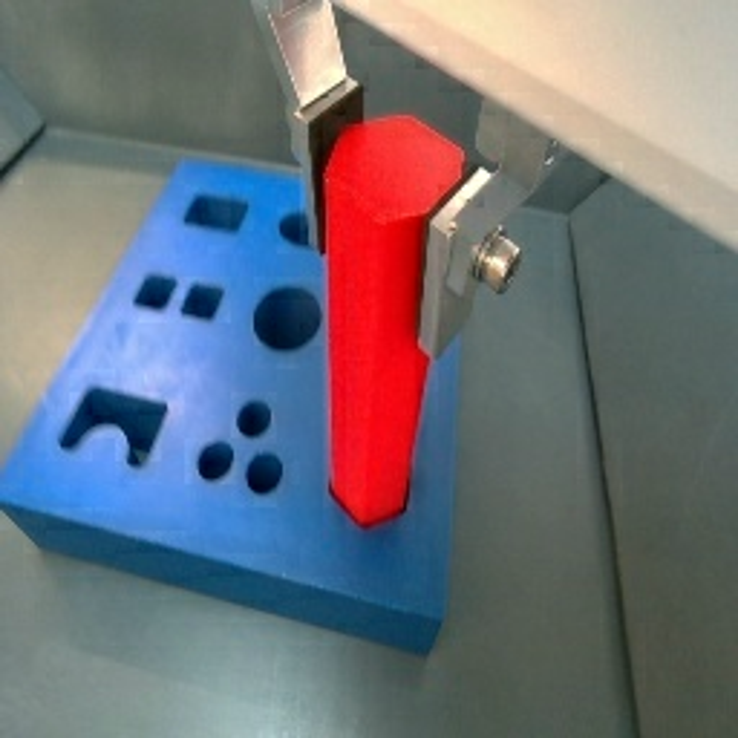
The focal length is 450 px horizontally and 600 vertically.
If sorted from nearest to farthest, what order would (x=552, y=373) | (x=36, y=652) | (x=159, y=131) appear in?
1. (x=36, y=652)
2. (x=552, y=373)
3. (x=159, y=131)

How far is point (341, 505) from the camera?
22.0 cm

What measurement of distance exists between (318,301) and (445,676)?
179 millimetres

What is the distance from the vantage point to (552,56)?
73 mm

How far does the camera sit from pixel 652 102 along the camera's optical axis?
6.7cm

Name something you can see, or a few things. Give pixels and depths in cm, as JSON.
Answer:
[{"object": "blue block", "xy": [206, 405], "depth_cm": 25.0}]

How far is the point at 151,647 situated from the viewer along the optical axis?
236 millimetres

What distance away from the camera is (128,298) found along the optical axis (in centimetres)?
28.7

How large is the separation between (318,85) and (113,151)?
42.9 cm

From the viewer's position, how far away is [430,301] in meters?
0.116

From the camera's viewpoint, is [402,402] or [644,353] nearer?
[402,402]

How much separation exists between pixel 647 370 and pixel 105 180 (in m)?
0.476

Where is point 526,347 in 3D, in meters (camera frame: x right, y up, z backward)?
(0.127, 0.012, -0.345)

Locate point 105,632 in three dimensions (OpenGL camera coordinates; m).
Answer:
(-0.137, -0.106, -0.239)

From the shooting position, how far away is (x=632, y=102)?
0.068m

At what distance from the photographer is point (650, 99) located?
0.067 meters

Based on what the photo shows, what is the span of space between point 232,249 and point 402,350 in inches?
8.42

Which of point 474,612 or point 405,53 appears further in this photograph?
point 405,53
